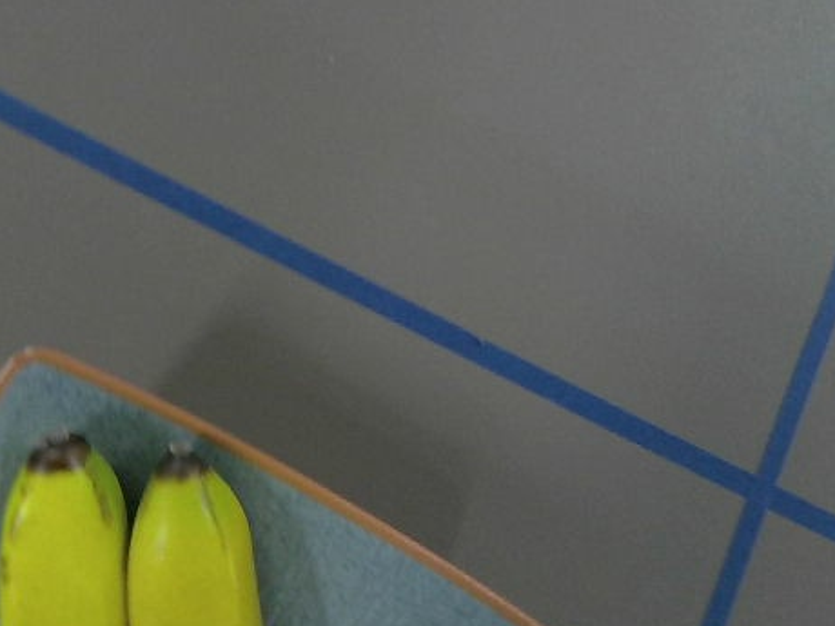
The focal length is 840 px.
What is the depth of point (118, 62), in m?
0.325
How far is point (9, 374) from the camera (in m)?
0.246
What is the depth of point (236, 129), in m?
0.331
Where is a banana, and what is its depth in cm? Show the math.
Pixel: (64, 528)
Endpoints: (0, 540), (126, 540)
Apparent size = 126 - 0 = 126 px
Physical size: about 3.4 cm
Depth = focal length * physical size / apparent size = 840 * 3.4 / 126 = 22.7 cm
